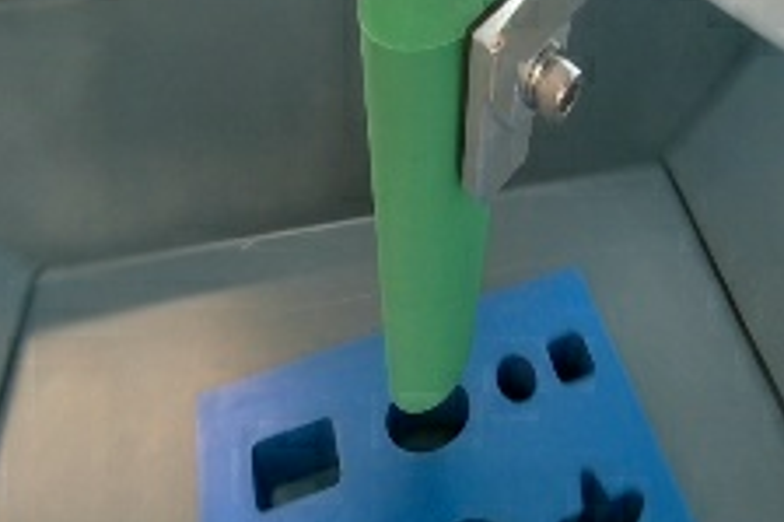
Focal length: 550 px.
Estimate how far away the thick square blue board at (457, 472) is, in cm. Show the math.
True size ~ 23.6 cm
Opposite edges: (201, 472), (666, 472)
Apparent size = 666 - 201 = 465 px
Distance = focal length * true size / apparent size = 550 * 23.6 / 465 = 27.9 cm
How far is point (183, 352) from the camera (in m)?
0.365
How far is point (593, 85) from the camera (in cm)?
40.4
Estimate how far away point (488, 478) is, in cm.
27.4
